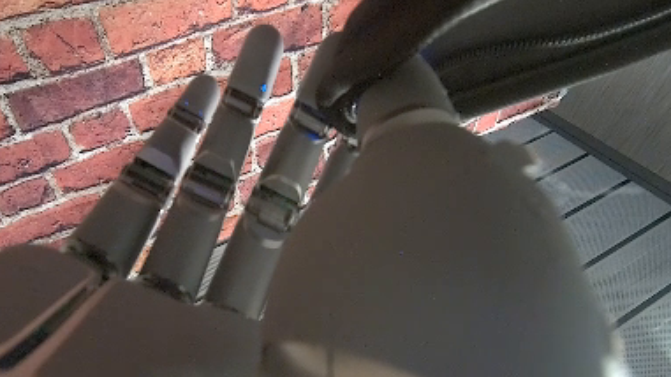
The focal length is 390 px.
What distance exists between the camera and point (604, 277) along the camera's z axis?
165.9cm

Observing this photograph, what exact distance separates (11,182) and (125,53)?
0.265m

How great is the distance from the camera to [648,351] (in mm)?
1519

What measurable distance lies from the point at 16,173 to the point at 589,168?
7.127ft

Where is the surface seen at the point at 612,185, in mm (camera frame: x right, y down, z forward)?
(1148, 1, 1948)

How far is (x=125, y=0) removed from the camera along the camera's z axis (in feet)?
1.556

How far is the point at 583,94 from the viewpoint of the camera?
2.075 metres

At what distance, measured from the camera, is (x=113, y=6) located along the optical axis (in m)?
0.468

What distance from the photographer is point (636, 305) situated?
62.97 inches

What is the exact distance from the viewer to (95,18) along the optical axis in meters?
0.466

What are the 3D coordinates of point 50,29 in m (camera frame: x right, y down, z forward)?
(-0.357, -0.186, 0.442)

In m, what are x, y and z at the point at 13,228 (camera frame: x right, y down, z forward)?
(-0.545, 0.060, 0.569)

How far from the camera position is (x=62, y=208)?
1.959 ft

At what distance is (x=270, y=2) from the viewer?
0.589m

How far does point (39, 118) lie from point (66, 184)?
119 mm

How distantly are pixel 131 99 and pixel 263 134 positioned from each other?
24.4cm
